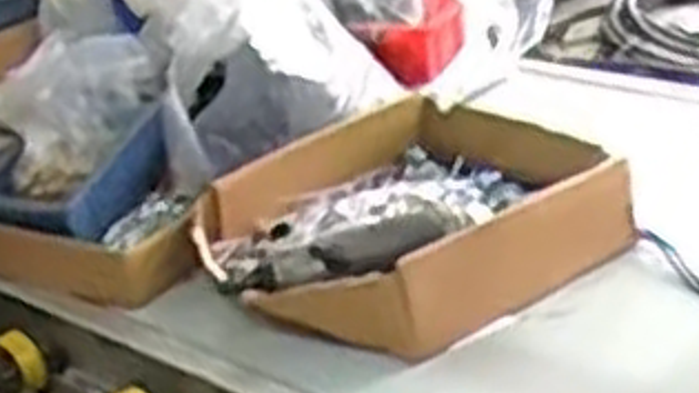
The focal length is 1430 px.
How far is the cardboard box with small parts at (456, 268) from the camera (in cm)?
100.2
